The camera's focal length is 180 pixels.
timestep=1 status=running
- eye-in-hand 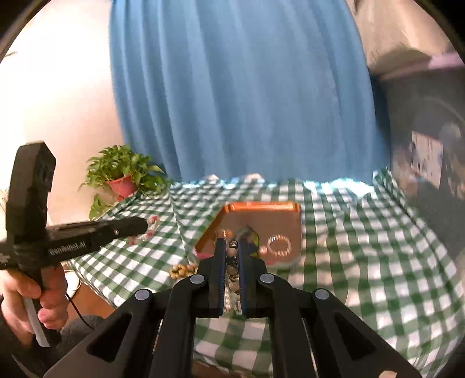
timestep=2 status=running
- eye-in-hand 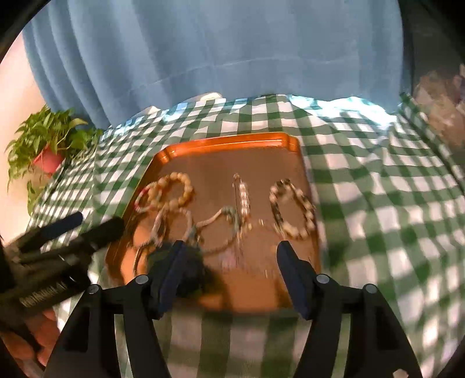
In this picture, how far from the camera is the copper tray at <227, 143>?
292mm.
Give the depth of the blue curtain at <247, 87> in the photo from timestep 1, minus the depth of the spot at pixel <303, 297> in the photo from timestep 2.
512mm.
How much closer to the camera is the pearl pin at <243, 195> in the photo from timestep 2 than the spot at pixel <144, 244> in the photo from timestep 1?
262mm.
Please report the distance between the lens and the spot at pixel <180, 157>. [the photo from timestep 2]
310mm.
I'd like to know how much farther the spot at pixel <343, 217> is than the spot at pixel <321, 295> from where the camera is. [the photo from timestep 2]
110mm.
